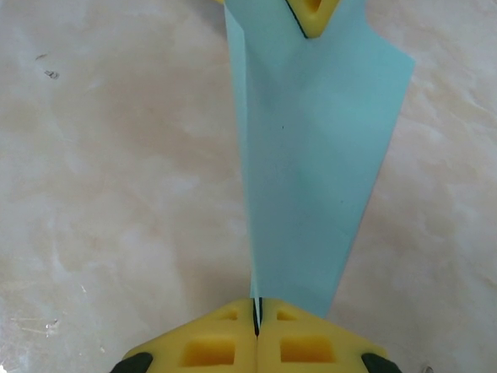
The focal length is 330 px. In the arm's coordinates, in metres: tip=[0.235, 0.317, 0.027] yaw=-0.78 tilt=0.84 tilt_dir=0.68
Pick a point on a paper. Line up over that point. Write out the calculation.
Paper: pixel (319, 101)
Where the gripper would land: (252, 318)
Error right in the image ≈ 0.029 m
Error up in the image ≈ 0.086 m
Image right, in the arm's axes = (cos(yaw), sin(yaw)) = (cos(-0.78), sin(-0.78)) = (0.711, -0.703)
Image up, in the arm's axes = (-sin(yaw), cos(yaw)) = (0.703, 0.711)
Move = error right × image right + error up × image up = 0.029 × (0.711, -0.703) + 0.086 × (0.703, 0.711) = (0.081, 0.041) m
New position = tip + move = (0.235, 0.317) + (0.081, 0.041) = (0.316, 0.358) m
Distance to move = √(0.081² + 0.041²) = 0.091 m
Already lined up (within 0.02 m)? 0.091 ≥ 0.02, so no
